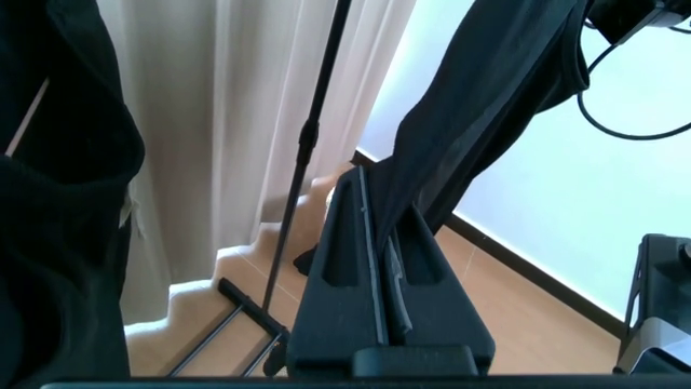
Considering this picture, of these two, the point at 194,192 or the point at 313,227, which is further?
the point at 313,227

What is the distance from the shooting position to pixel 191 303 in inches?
46.63

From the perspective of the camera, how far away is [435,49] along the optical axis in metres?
1.41

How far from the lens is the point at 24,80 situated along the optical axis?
26.5 centimetres

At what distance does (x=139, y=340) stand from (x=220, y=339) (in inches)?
9.39

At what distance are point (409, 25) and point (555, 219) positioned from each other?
3.285ft

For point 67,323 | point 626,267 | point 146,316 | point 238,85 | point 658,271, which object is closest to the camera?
point 67,323

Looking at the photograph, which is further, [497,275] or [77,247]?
[497,275]

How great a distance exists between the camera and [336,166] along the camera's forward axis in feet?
5.73

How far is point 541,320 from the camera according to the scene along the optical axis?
1497 mm

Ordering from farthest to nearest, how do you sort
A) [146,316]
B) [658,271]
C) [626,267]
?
1. [626,267]
2. [146,316]
3. [658,271]

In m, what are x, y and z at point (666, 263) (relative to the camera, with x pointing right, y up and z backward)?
(0.480, -0.101, -0.512)

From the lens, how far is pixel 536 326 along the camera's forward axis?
1465 millimetres

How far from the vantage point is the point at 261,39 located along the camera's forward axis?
0.72 meters

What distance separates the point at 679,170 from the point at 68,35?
155.7 cm

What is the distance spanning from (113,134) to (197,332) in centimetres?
100.6

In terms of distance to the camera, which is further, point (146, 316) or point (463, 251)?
point (463, 251)

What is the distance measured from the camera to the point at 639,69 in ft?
3.50

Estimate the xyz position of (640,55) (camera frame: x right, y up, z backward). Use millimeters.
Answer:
(906, 424, -1051)

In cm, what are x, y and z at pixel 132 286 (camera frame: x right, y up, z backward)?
(-55.3, -24.1, -90.7)

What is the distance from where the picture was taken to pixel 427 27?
138.6cm

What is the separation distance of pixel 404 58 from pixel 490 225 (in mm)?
858

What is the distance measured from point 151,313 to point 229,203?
409 millimetres
